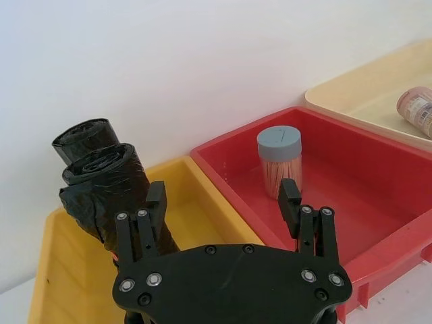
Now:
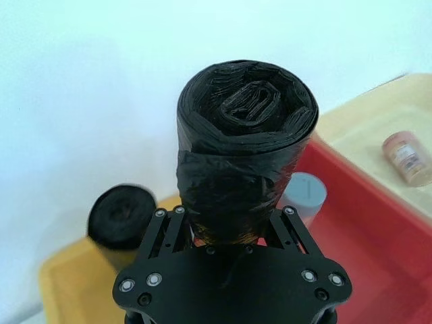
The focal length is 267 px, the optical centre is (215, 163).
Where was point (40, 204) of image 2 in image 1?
[45, 153]
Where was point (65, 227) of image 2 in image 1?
hidden
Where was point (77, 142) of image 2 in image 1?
[65, 98]
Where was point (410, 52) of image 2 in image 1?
[413, 14]
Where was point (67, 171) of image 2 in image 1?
[61, 124]
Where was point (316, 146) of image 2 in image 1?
[306, 110]
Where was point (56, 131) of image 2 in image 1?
[47, 88]
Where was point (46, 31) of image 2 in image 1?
[28, 10]
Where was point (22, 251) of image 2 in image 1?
[37, 198]
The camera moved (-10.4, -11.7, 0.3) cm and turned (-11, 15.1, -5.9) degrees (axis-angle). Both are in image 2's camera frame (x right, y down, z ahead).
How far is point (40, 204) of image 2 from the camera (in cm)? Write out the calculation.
Match in image 1: (45, 153)
Lens distortion: small
Without the rotation = (45, 153) rotated by (11, -15.1, 5.9) degrees = (-82, 64)
Parallax in y = 64 − 204 = -140 px
Pixels from centre = 64 − 163 = -99 px
Depth = (focal length × move down − pixels from centre × move ahead) / parallax = (267 × (-11.7) − (-99) × 0.3) / (-140) = (-3123.9 − (-29.7)) / (-140) = -3094.2 / (-140) = 22.1 cm
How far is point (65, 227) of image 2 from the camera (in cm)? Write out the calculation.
Match in image 1: hidden, so can't triangulate
Depth by eye ≈ 25.1 cm
